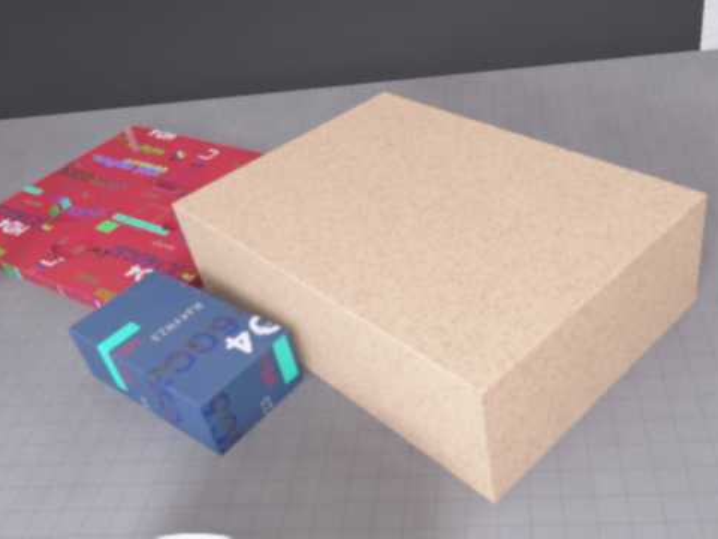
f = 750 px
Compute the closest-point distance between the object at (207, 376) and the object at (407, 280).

0.6 centimetres

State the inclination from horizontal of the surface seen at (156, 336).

0°

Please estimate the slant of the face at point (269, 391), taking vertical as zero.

0°

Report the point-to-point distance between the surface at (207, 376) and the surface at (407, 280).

9.3 centimetres

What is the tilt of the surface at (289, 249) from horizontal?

0°

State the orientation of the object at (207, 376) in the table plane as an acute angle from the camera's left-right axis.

41°

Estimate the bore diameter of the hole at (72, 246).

2.8 centimetres

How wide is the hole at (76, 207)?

3.5 centimetres

